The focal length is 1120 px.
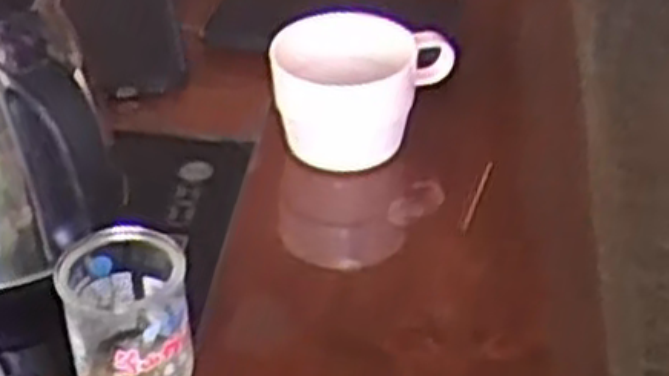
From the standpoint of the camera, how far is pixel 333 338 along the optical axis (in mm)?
523

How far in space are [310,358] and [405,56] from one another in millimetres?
239

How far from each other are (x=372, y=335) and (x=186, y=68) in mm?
304

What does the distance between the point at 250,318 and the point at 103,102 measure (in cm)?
23.1

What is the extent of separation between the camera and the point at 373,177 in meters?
0.657

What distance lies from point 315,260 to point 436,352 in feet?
0.490

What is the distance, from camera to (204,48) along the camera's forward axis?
0.758m

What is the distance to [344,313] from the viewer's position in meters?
0.542

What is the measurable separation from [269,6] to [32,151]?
368mm

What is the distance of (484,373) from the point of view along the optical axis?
1.676 feet

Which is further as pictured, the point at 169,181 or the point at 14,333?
the point at 169,181

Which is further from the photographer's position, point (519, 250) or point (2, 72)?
point (519, 250)

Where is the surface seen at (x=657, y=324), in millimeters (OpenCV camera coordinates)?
(470, 199, 1654)

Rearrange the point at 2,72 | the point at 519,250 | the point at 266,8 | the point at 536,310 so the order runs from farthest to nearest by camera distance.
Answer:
the point at 266,8, the point at 519,250, the point at 536,310, the point at 2,72

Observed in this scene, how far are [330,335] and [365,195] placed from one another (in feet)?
0.484

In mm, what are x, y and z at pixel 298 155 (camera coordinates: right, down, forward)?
(-21, -19, 653)

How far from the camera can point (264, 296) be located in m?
0.550

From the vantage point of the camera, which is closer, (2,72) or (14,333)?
(2,72)

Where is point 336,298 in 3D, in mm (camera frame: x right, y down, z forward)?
(1, 55, 558)

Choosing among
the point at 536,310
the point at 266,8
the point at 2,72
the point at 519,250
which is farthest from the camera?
the point at 266,8

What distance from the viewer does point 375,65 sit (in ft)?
2.282

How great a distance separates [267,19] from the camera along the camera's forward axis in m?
0.852

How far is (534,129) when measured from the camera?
72.4 cm
